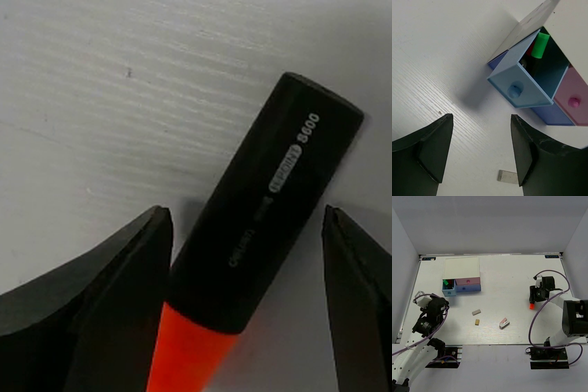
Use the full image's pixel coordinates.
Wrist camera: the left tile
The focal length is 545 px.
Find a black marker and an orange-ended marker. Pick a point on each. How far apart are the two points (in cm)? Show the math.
Black marker: pixel (248, 235), depth ~ 14.8 cm
Orange-ended marker: pixel (266, 183), depth ~ 14.4 cm
Offset across the image ~ 1.5 cm
Depth offset = 14.8 - 14.4 = 0.4 cm
Total distance = sqrt(offset across the image**2 + depth offset**2) = sqrt(1.5**2 + 0.4**2) = 1.6 cm
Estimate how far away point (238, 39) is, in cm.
14.5
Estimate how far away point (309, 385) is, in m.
0.175
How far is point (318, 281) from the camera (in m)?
0.163
